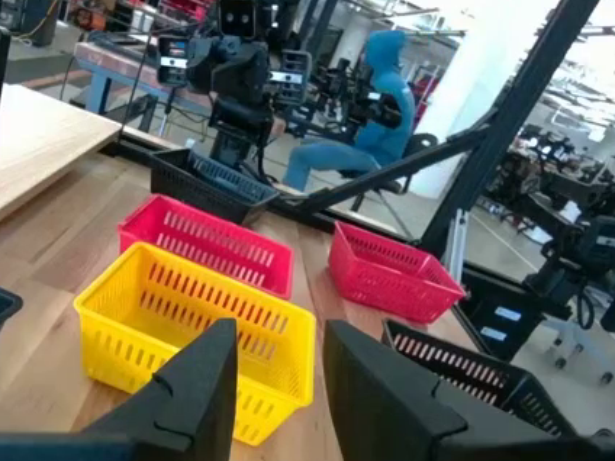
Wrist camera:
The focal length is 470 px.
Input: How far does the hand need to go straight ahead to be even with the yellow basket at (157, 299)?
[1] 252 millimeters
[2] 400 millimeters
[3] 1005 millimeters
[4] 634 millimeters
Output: 1
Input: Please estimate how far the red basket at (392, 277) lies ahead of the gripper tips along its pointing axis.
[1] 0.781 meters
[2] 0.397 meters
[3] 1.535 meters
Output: 2
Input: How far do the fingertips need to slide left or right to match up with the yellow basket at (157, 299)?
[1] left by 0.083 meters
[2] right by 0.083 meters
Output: 1
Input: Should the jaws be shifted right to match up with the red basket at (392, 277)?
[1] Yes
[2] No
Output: 1
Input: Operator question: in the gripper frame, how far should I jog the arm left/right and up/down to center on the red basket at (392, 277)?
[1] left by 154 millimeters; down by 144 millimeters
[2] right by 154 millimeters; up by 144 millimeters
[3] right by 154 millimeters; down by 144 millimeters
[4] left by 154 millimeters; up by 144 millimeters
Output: 3
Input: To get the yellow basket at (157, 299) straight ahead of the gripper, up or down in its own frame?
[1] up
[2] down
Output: 2
